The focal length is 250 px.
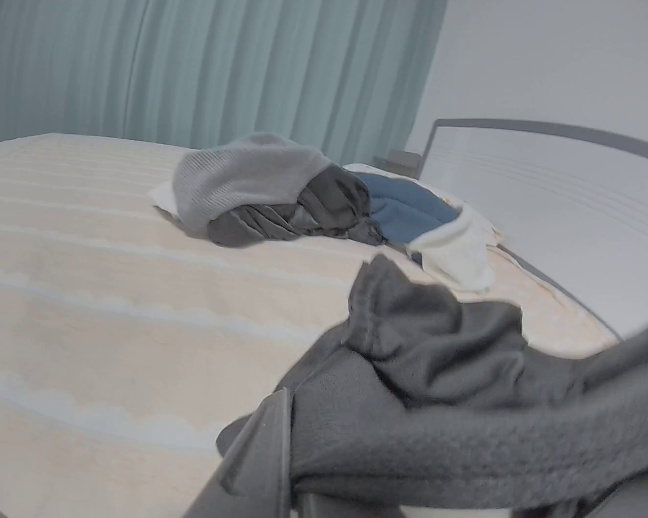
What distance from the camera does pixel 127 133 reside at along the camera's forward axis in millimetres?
1140

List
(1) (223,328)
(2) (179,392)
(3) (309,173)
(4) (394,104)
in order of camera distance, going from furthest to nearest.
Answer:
(4) (394,104) → (3) (309,173) → (1) (223,328) → (2) (179,392)

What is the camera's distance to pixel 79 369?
0.274 feet

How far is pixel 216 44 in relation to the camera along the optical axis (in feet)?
3.444

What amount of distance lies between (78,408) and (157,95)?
5.413 feet

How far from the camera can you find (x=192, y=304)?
0.519 ft

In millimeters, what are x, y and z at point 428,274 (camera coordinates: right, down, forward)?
(154, 21, 362)

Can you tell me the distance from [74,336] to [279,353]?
0.403ft

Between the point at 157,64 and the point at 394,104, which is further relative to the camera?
the point at 394,104

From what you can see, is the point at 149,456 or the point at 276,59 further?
the point at 276,59

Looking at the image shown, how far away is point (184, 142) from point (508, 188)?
157.4 cm

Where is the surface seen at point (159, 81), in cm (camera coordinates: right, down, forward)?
(-88.7, -102.0, 106.2)

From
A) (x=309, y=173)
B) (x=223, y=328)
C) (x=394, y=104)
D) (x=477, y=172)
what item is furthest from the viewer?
(x=394, y=104)

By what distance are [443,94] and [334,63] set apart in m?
0.621

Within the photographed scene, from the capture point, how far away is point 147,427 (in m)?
0.080

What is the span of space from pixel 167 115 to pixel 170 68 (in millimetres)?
276

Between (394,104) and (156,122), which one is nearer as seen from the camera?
(156,122)

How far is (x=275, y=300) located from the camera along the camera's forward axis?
19.5 centimetres

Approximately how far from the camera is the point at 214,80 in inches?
44.98

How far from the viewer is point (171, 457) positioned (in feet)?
0.242

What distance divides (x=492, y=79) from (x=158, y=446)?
139.8 centimetres

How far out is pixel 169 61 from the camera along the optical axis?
1026 millimetres

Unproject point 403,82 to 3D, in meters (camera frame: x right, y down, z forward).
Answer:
(0.516, -1.085, 1.361)
